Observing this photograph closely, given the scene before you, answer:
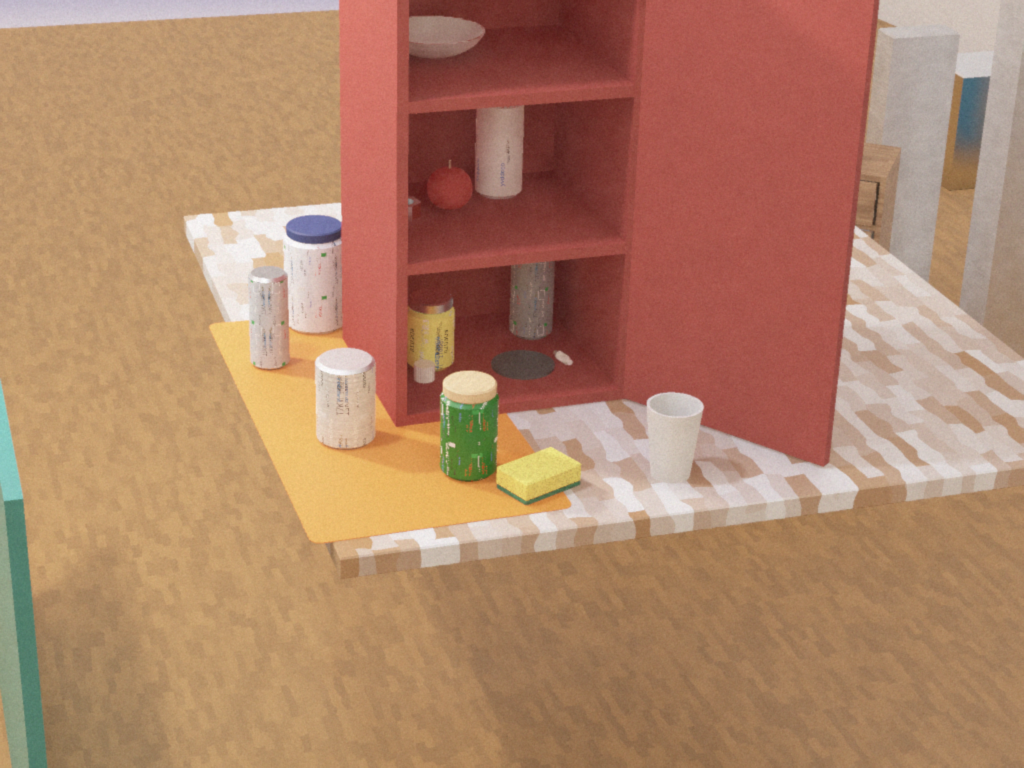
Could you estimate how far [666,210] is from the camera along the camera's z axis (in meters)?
2.50

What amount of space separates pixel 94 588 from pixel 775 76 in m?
1.76

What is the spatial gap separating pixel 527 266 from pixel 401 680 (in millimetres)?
910

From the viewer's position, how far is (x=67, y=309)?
4.65 m

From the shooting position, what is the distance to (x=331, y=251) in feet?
9.03

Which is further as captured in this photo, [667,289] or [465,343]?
[465,343]

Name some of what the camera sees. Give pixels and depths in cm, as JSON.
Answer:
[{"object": "cap", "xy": [424, 371], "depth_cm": 263.2}]

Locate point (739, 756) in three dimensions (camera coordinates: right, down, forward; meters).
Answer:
(0.360, 0.590, 3.154)

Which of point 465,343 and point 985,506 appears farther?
point 985,506

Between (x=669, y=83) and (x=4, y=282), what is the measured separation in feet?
9.01

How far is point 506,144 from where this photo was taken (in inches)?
103.91

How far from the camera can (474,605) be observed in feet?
11.60

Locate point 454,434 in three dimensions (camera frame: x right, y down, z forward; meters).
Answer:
(-0.069, 0.061, 2.397)

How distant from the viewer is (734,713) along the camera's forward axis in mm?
3259

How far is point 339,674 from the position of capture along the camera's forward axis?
131.06 inches

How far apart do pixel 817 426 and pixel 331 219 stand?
76.4 centimetres

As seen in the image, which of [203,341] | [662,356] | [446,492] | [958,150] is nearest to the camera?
[446,492]

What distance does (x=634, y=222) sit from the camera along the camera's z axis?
2.53 meters
